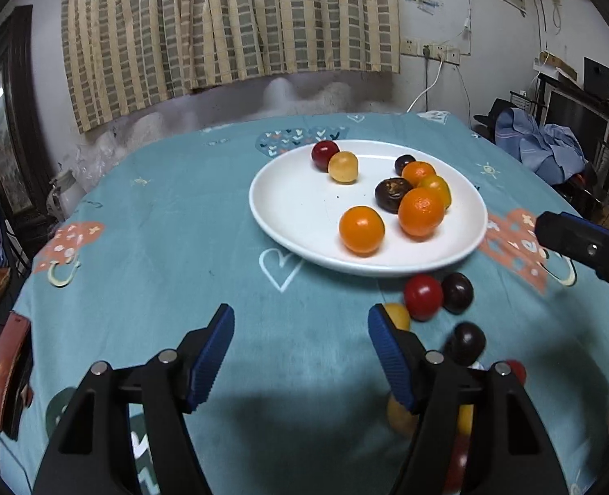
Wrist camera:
Please compare the spot at pixel x=305, y=436 and the spot at pixel x=184, y=296 and say which is nearer to the camera.
the spot at pixel x=305, y=436
Please compare the spot at pixel x=209, y=113 and the spot at pixel x=191, y=373 and say which is nearer to the camera.
the spot at pixel x=191, y=373
Please compare the spot at pixel x=98, y=316 and the spot at pixel x=412, y=369 and say which is nearer to the camera.
the spot at pixel x=412, y=369
Taking depth into account, what's the distance between the spot at pixel x=98, y=316 and the spot at pixel x=191, y=373?
0.190 m
Depth of the spot at pixel x=195, y=117 from the viewer?
0.916 m
What is the true 3D distance from the spot at pixel x=195, y=117 to the spot at pixel x=209, y=113?
0.062 m
Quick check: how far is the spot at pixel x=184, y=296 from the spot at pixel x=305, y=436?
0.146 m
